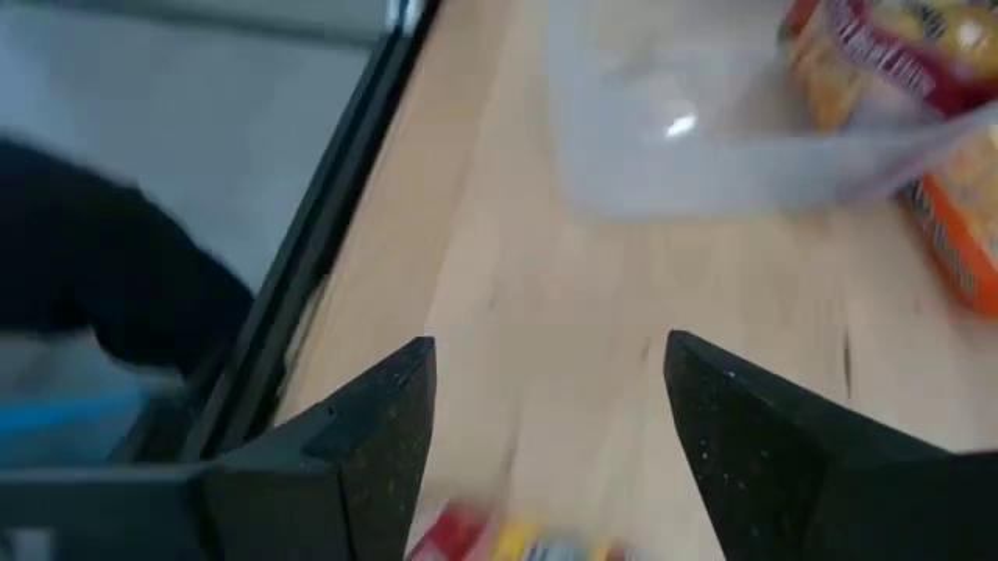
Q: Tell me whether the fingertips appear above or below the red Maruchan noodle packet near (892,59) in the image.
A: Below
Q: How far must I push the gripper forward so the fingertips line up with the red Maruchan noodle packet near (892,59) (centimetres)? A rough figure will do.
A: About 14 cm
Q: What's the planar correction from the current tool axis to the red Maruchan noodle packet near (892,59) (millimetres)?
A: 159 mm right / 68 mm up
